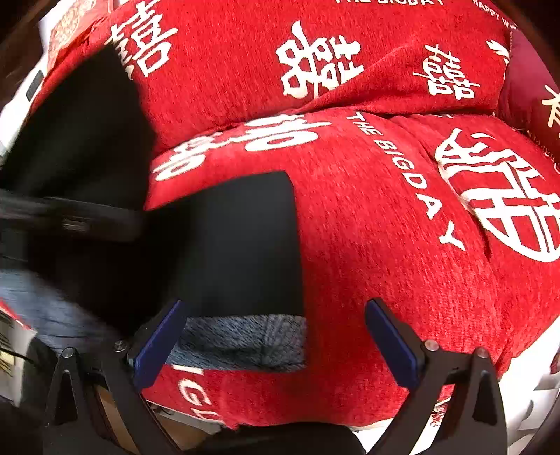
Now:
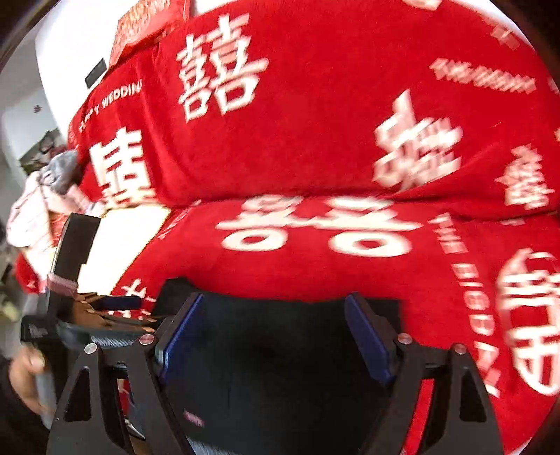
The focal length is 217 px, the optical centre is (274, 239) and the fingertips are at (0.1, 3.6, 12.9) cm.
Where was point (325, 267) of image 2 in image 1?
[238, 165]
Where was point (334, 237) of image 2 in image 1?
[247, 144]
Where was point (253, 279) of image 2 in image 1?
[175, 191]
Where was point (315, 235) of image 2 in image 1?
[230, 147]
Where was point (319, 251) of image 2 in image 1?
[233, 157]
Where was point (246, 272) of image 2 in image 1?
[171, 189]
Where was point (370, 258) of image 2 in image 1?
[280, 149]
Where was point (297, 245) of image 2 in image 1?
[214, 158]
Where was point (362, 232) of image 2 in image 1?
[274, 135]
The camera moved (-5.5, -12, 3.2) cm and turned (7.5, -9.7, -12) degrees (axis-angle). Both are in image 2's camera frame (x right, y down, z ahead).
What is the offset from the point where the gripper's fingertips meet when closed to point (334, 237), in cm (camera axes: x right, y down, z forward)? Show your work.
Same point in image 1: (247, 144)
Lens distortion: too large to triangulate
Estimated depth ≈ 35.3 cm
Right of the camera ≈ 10.0 cm
Down from the camera ≈ -0.3 cm
Offset = (right, down, depth) - fingertips = (10.0, -0.3, 35.3) - (0.1, 3.6, 12.9) = (9.9, -3.9, 22.4) cm
Between the fingers? no
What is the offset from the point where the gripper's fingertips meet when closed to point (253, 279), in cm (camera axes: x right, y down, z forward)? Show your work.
Same point in image 1: (175, 191)
Lens distortion: too large to triangulate
Estimated depth ≈ 31.5 cm
Right of the camera ≈ -3.2 cm
Down from the camera ≈ 5.9 cm
Offset = (right, down, depth) - fingertips = (-3.2, 5.9, 31.5) - (0.1, 3.6, 12.9) = (-3.3, 2.3, 18.6) cm
Between the fingers? no
